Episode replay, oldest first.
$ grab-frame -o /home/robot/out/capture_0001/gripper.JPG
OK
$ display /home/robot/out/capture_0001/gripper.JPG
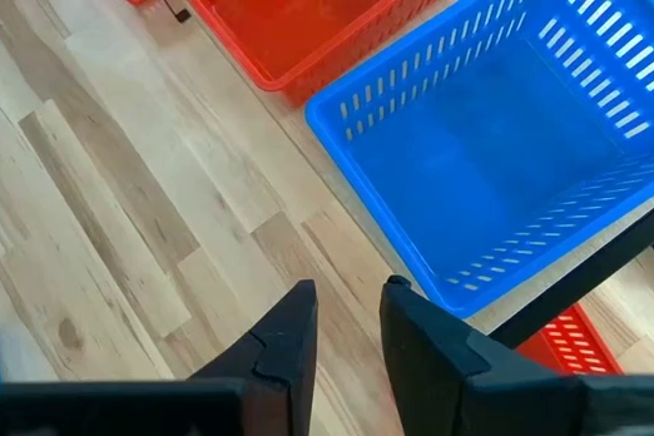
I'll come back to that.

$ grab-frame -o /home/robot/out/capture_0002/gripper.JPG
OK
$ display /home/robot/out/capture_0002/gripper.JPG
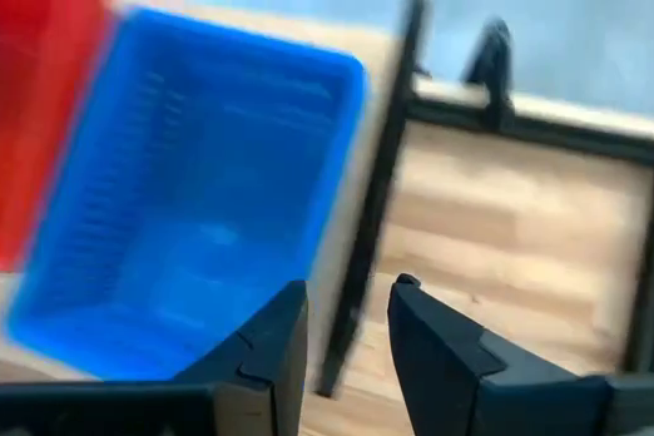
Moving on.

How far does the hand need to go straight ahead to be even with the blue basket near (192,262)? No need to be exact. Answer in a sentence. Along the tool axis, the blue basket near (192,262) sits beyond the tool tip by 4 in.
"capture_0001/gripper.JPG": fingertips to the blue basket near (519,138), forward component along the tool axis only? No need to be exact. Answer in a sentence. The fingertips would come level with the blue basket near (519,138) after a forward move of 5 in.
